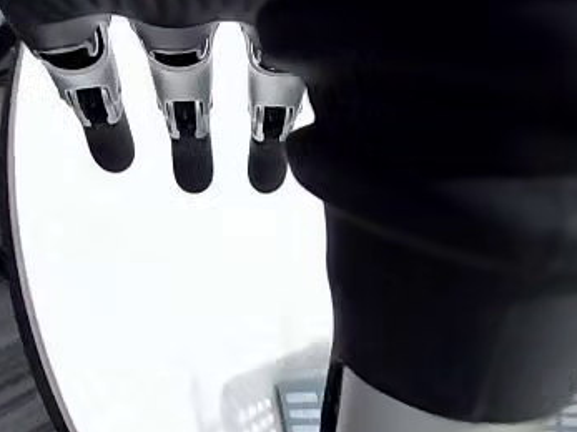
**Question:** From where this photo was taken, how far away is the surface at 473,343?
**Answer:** 2.4 inches

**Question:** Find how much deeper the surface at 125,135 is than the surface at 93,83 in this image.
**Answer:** 1.1 inches

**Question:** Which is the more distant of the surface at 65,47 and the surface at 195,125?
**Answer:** the surface at 195,125

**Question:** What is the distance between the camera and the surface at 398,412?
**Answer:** 2.7 inches

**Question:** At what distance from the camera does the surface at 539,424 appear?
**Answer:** 2.6 inches

